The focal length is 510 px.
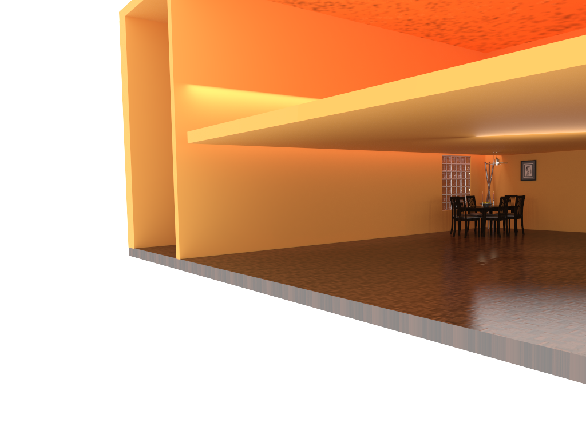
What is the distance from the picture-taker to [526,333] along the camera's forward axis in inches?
138

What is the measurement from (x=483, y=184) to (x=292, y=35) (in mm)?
6268

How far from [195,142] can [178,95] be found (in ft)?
3.14

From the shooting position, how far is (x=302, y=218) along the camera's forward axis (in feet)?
29.8

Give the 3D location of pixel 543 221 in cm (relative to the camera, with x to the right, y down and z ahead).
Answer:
(556, 4, 1127)

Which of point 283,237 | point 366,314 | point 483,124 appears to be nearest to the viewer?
point 366,314

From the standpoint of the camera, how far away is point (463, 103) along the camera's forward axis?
4222 millimetres

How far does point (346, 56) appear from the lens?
31.4ft

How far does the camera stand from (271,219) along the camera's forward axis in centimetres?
870

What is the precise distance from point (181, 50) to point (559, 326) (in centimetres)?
628

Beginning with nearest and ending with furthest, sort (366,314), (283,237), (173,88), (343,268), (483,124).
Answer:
(366,314)
(483,124)
(343,268)
(173,88)
(283,237)

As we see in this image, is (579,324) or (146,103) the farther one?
(146,103)

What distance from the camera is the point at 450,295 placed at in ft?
15.6

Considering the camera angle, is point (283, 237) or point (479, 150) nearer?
point (283, 237)

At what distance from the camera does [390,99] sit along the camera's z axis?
4140mm

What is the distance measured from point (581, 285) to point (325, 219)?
16.2ft

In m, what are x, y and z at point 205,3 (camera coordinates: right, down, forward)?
(-1.34, -3.34, 7.82)

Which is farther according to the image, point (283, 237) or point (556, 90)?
point (283, 237)

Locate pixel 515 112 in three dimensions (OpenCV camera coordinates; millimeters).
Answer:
(2129, -1022, 4859)

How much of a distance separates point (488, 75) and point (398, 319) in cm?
202

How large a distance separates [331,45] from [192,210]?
4.10 meters

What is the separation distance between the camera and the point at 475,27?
33.4ft

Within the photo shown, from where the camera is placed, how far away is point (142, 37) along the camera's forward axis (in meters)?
9.29
